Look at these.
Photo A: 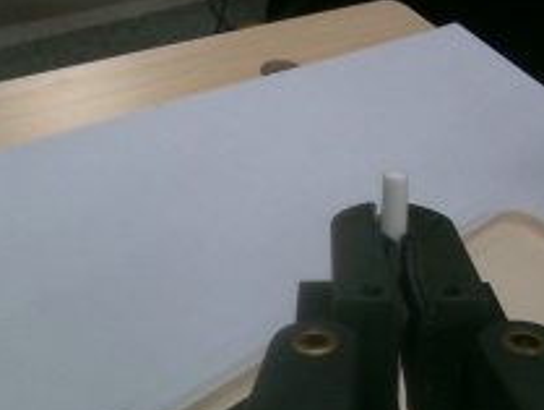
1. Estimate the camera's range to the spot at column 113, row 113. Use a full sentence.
The image puts the spot at column 113, row 113 at a depth of 19.4 in.
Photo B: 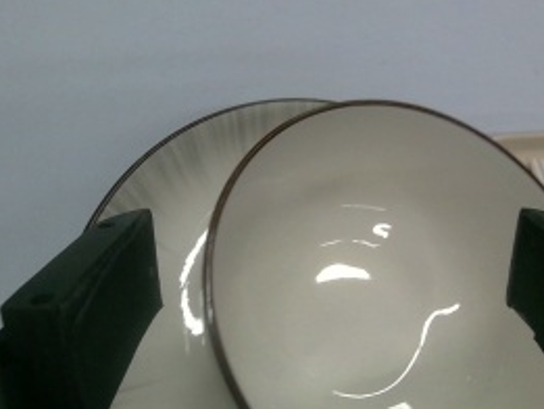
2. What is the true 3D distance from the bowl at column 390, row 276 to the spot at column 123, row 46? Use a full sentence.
Taking depth into account, the bowl at column 390, row 276 and the spot at column 123, row 46 are 6.4 in apart.
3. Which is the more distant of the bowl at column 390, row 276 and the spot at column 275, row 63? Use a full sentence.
Given the bowl at column 390, row 276 and the spot at column 275, row 63, the farther one from the lens is the spot at column 275, row 63.
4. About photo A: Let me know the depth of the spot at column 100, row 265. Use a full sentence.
The z-distance from the camera to the spot at column 100, row 265 is 14.4 in.
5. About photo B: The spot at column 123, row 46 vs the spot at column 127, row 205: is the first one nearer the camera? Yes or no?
no
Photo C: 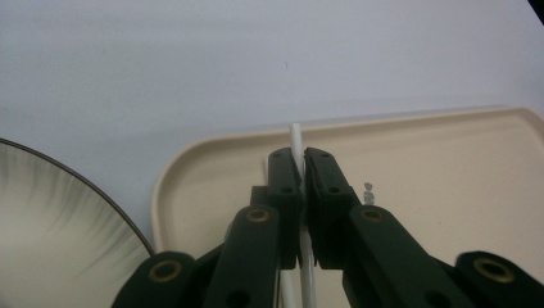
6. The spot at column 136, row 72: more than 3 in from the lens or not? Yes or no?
yes
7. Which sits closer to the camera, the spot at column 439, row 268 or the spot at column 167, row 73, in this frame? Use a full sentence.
When the spot at column 439, row 268 and the spot at column 167, row 73 are compared by distance to the camera, the closer is the spot at column 439, row 268.
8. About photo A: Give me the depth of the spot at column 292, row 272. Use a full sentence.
From the lens, the spot at column 292, row 272 is about 15.1 in away.
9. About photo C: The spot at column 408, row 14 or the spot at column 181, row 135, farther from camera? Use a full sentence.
Of the spot at column 408, row 14 and the spot at column 181, row 135, the one farther from the camera is the spot at column 408, row 14.
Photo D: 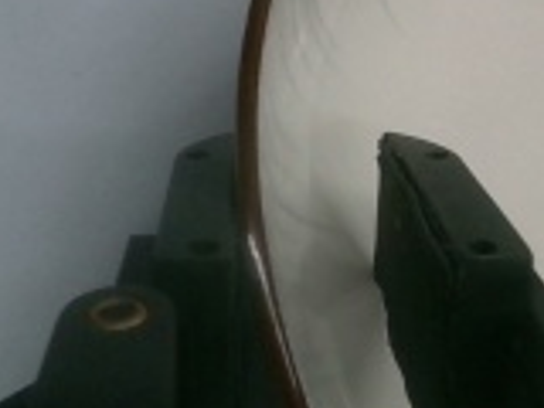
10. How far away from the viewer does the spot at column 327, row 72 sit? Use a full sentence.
From the lens, the spot at column 327, row 72 is about 4.3 in away.
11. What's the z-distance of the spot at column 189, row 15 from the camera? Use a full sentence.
The estimated depth of the spot at column 189, row 15 from the camera is 5.0 in.
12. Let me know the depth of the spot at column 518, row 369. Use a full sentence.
The z-distance from the camera to the spot at column 518, row 369 is 2.7 in.
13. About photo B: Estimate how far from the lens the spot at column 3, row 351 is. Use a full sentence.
Seen from the camera, the spot at column 3, row 351 lies at a depth of 2.5 in.
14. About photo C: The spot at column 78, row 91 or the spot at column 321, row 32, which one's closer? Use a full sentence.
From the camera's viewpoint, the closer of the spot at column 321, row 32 and the spot at column 78, row 91 is the spot at column 78, row 91.
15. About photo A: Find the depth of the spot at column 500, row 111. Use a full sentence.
The spot at column 500, row 111 sits 22.1 in from the camera.
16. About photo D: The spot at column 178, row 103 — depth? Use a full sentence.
The range from the camera to the spot at column 178, row 103 is 4.7 in.
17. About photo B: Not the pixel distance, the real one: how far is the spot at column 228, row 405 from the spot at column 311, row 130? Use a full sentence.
A straight line from the spot at column 228, row 405 to the spot at column 311, row 130 would be 3.8 in long.
